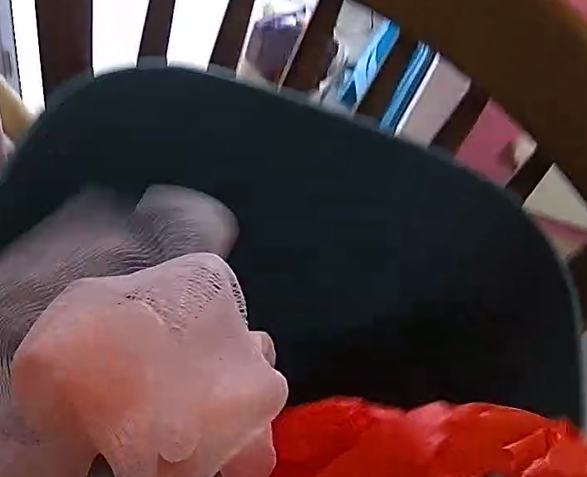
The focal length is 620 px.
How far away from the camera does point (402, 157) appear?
0.863ft

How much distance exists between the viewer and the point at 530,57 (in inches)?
12.21

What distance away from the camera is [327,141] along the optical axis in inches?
10.40

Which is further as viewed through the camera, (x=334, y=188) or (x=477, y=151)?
(x=477, y=151)

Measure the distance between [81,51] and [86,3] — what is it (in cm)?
4.3

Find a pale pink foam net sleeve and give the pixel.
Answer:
[125, 340]

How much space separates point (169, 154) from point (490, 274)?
0.499 feet

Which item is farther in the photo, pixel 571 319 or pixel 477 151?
pixel 477 151

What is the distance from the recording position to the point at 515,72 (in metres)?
0.319

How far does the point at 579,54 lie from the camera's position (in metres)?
0.291

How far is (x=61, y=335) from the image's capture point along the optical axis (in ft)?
0.375

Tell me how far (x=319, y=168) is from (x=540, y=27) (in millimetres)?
151

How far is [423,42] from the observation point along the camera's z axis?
1.140ft

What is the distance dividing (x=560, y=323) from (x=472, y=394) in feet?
0.204

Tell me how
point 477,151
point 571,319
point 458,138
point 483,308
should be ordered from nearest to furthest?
1. point 571,319
2. point 483,308
3. point 458,138
4. point 477,151

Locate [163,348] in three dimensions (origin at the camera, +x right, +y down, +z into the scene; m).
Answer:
(-0.026, 0.022, 0.121)

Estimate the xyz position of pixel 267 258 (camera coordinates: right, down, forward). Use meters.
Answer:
(-0.013, 0.010, 0.318)

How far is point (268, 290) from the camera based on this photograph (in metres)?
0.340
